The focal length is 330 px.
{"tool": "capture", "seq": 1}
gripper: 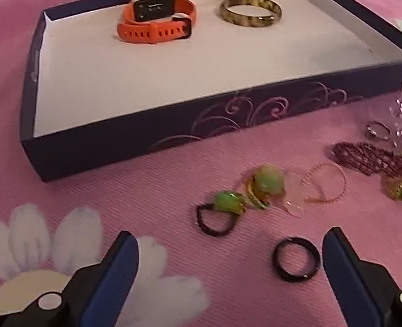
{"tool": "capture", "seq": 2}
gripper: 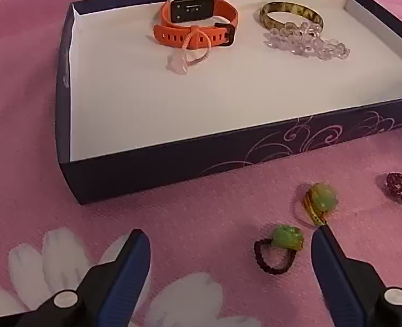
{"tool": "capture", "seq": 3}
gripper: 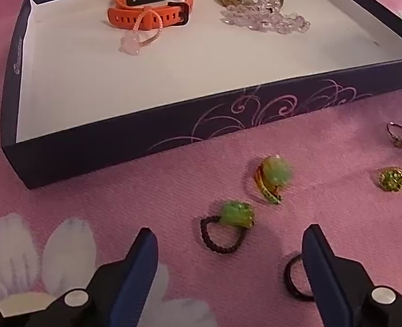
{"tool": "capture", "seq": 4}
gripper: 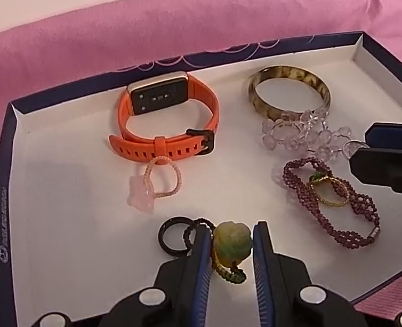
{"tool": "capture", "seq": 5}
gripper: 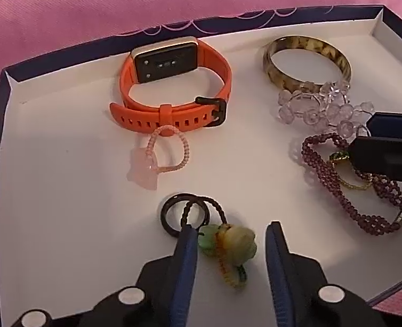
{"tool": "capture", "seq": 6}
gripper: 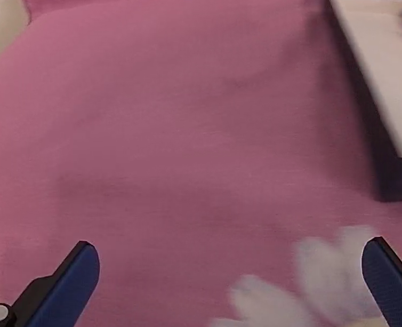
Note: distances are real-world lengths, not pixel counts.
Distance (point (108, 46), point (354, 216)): 21.0 cm
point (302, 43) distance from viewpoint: 21.1 cm
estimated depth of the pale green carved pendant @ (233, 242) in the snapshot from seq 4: 11.8 cm
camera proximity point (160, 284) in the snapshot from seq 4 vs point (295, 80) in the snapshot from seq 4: point (160, 284) in the snapshot from seq 4
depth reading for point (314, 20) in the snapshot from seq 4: 30.6 cm
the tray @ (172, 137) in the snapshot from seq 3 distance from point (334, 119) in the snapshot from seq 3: 9.9 cm
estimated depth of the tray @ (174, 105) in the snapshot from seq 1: 16.1 cm
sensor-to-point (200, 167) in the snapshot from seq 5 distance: 16.6 cm
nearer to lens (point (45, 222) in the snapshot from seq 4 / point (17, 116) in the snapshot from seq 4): point (45, 222) in the snapshot from seq 4
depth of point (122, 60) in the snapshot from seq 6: 22.3 cm
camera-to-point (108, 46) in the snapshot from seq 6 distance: 23.8 cm
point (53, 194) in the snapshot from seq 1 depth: 16.3 cm
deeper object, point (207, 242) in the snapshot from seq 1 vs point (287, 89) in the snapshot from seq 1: point (287, 89) in the snapshot from seq 1
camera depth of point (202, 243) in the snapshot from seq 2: 14.8 cm
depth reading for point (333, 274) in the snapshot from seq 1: 10.1 cm
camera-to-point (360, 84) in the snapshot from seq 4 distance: 24.9 cm
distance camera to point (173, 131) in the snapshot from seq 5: 17.2 cm
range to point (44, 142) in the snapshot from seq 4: 21.0 cm
